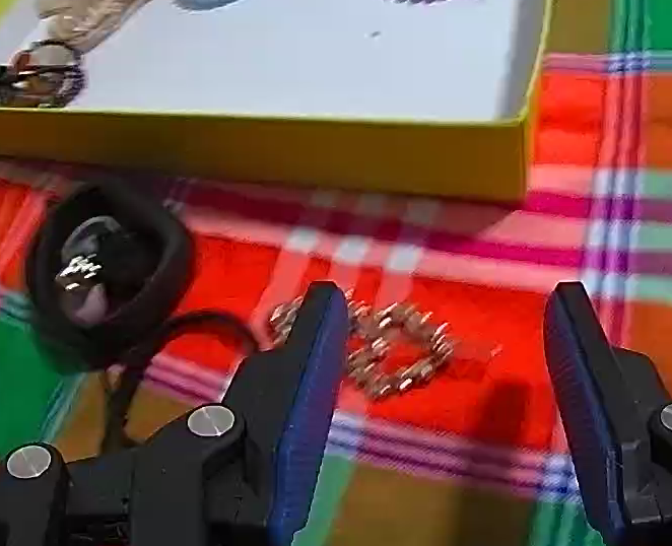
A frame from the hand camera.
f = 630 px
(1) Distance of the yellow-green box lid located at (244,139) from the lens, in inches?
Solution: 7.0 inches.
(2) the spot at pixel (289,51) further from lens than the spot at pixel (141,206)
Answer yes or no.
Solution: Yes.
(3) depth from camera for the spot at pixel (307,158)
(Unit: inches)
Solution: 6.9 inches.
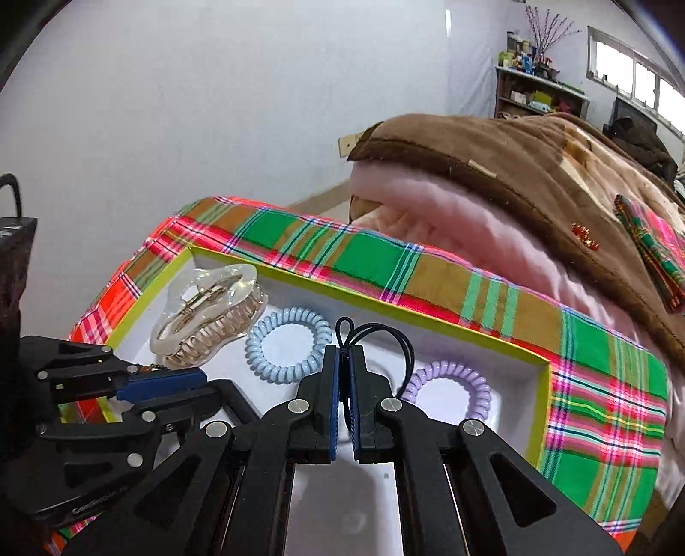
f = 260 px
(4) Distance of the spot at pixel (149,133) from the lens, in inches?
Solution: 21.3 inches.
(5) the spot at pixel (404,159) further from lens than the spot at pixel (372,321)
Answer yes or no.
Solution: Yes.
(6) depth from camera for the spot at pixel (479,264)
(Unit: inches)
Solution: 11.6 inches.
